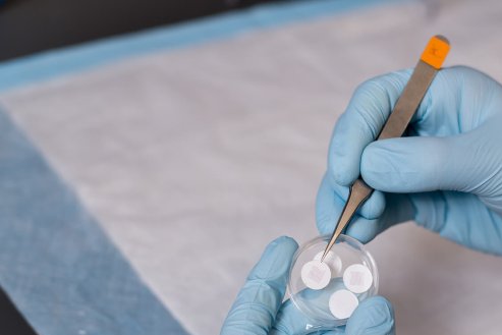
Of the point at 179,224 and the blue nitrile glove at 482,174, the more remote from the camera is the point at 179,224.
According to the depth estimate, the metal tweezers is 47.9 cm from the camera.
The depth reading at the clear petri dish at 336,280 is 46.4 cm.
